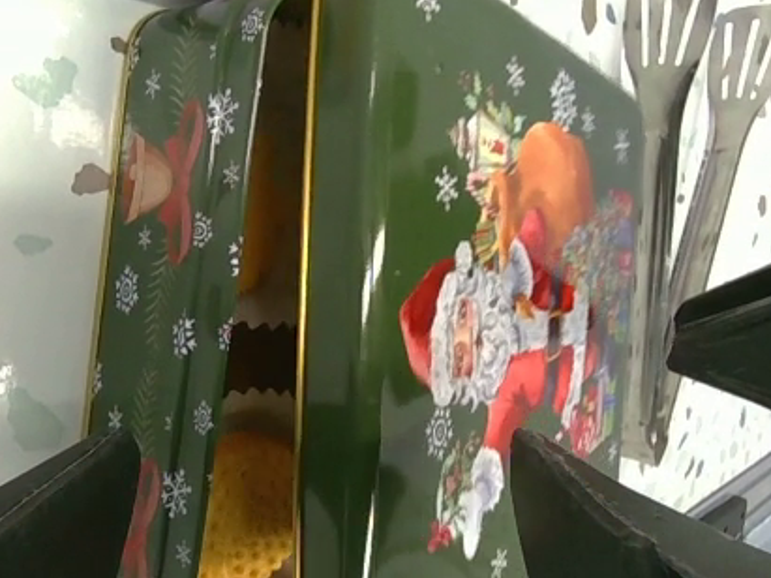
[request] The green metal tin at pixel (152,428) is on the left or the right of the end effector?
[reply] left
